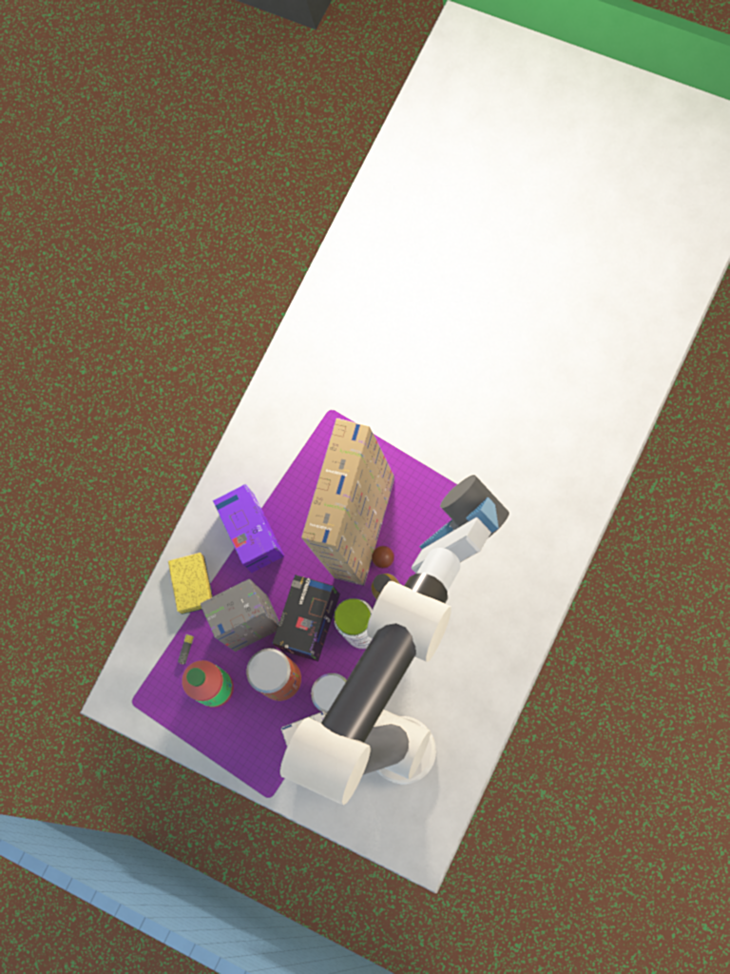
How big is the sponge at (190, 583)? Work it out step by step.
Real span ≈ 9.7 cm
Edges: (185, 556), (195, 609)
Span in pixels = √((195 − 185)² + (609 − 556)²) = 54 px
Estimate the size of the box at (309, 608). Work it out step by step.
Real span ≈ 12.9 cm
Edges: (294, 654), (318, 581)
Span in pixels = √((318 − 294)² + (654 − 581)²) = 77 px
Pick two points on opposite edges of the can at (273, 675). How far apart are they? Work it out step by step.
Real span ≈ 7.2 cm
Edges: (262, 693), (286, 656)
Span in pixels = √((286 − 262)² + (693 − 656)²) = 44 px
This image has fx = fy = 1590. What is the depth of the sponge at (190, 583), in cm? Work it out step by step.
Distance = focal length × real span ÷ span in pixels = 1590 × 9.7 ÷ 54 = 285.6 cm
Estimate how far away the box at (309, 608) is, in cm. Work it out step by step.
Distance = focal length × real span ÷ span in pixels = 1590 × 12.9 ÷ 77 = 266.4 cm
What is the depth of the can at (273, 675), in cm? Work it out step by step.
Distance = focal length × real span ÷ span in pixels = 1590 × 7.2 ÷ 44 = 260.2 cm
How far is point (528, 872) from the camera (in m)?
3.27
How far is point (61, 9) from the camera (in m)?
3.97
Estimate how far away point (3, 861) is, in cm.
343.6
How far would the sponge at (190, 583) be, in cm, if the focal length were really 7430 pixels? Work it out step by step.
Distance = focal length × real span ÷ span in pixels = 7430 × 9.7 ÷ 54 = 1334.6 cm
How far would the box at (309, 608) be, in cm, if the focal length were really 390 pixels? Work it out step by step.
Distance = focal length × real span ÷ span in pixels = 390 × 12.9 ÷ 77 = 65.3 cm
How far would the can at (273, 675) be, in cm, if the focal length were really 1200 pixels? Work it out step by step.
Distance = focal length × real span ÷ span in pixels = 1200 × 7.2 ÷ 44 = 196.4 cm
